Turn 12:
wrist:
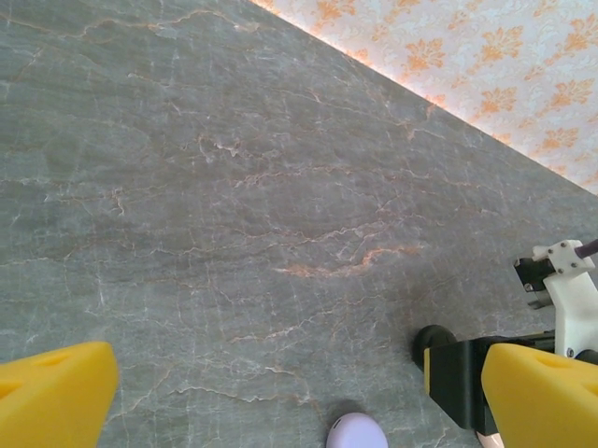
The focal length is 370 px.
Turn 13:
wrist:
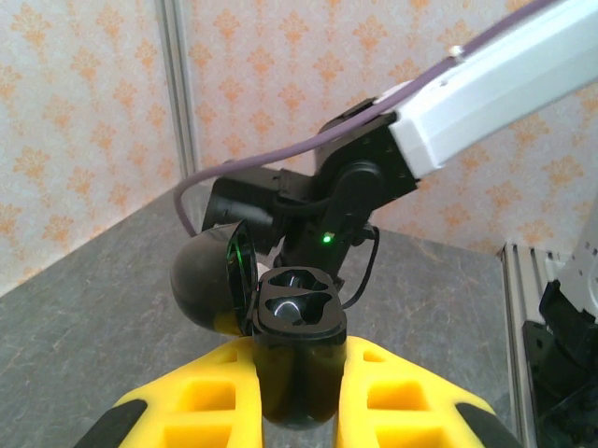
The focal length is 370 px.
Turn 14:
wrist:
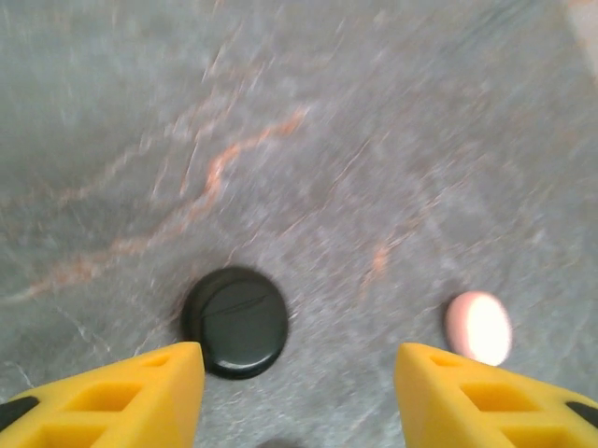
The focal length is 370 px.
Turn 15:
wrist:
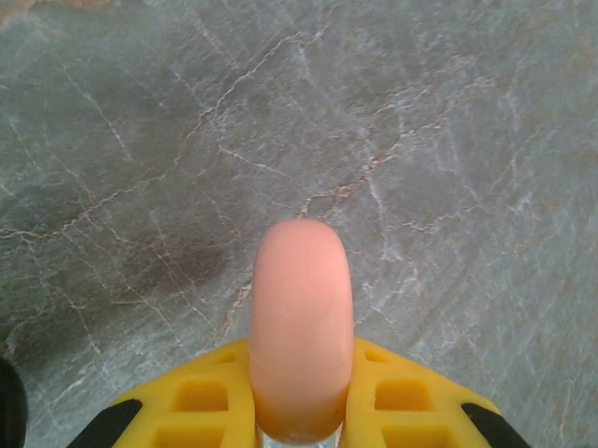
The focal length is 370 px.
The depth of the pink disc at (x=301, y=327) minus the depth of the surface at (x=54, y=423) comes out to -3.7 cm.
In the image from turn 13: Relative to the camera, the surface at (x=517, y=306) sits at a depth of 56.1 cm.
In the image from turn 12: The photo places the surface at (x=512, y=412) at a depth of 8.4 cm.
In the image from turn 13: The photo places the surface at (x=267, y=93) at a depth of 75.2 cm.
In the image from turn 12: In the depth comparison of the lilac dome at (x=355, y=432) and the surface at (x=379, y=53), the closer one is the lilac dome at (x=355, y=432).
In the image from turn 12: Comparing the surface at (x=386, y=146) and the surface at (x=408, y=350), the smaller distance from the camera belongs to the surface at (x=408, y=350).
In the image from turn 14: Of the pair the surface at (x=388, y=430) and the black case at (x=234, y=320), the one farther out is the surface at (x=388, y=430).
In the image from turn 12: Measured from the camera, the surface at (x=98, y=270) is 25.0 cm away.
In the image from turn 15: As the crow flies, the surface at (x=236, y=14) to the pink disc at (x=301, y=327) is 11.7 cm.
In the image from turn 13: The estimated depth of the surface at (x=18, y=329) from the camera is 49.7 cm.
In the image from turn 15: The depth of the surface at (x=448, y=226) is 20.3 cm.
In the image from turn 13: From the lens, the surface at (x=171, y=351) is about 47.4 cm away.
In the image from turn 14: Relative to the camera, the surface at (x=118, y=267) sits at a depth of 15.5 cm.
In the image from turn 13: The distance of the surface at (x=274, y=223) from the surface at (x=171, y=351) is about 28.9 cm.
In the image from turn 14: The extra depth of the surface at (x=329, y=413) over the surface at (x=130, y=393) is 11.6 cm.
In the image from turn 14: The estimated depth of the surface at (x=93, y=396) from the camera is 6.8 cm.
